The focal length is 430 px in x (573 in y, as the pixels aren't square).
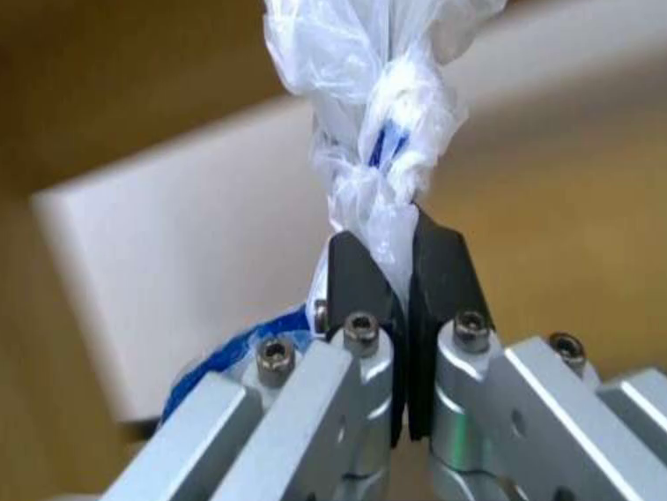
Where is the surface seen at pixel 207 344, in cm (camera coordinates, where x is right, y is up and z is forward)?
(-32.8, -18.3, 114.0)

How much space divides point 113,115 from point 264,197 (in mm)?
395

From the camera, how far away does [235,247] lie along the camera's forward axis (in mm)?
1037

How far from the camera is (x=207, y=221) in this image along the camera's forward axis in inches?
40.60

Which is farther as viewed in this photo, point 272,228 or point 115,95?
point 272,228

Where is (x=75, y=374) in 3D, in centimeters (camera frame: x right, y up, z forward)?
(-47.5, -17.0, 81.0)

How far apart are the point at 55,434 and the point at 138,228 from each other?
42.0 cm

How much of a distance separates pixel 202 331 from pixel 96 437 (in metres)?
0.334

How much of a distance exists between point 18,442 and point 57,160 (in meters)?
0.338

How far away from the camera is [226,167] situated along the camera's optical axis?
974 mm

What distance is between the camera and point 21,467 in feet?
2.283

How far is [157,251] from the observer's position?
42.70 inches

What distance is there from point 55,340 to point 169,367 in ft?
1.376

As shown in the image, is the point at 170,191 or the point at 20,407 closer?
the point at 20,407

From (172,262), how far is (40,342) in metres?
0.360

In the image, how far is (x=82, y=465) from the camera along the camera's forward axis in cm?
79.8

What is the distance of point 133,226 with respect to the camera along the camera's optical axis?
1.071 metres

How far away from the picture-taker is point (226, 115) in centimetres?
58.1

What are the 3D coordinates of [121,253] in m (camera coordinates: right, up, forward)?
(-0.537, -0.005, 1.102)

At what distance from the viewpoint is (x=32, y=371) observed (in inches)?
28.86
